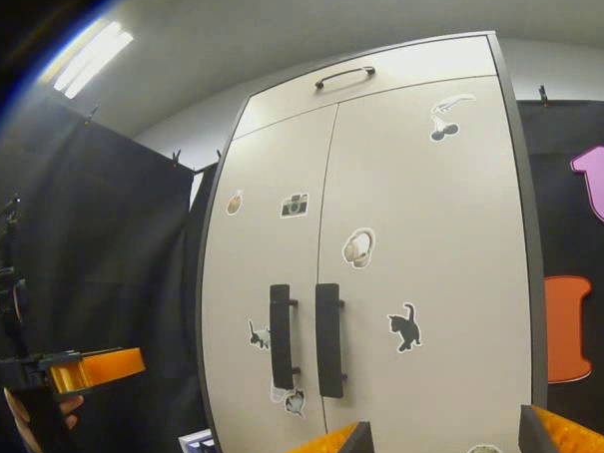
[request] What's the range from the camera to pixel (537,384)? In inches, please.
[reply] ~9.0 in
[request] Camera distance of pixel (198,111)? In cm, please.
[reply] ~283.6 cm
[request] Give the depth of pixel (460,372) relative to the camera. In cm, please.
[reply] ~28.6 cm
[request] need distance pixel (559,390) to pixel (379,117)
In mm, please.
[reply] ~871 mm
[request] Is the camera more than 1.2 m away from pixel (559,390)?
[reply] nope
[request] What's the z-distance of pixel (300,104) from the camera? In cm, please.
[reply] ~61.4 cm
